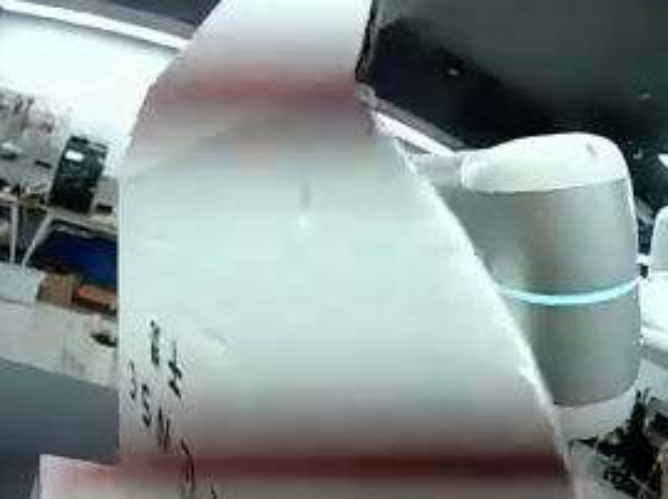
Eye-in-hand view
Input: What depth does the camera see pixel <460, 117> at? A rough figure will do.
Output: 520 centimetres.
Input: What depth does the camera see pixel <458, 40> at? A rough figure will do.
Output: 435 centimetres.
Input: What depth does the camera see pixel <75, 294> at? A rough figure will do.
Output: 383 centimetres.
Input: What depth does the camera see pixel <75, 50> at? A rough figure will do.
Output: 430 centimetres.
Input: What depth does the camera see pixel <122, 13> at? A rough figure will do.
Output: 404 centimetres.
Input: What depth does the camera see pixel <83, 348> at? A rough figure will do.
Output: 211 centimetres.
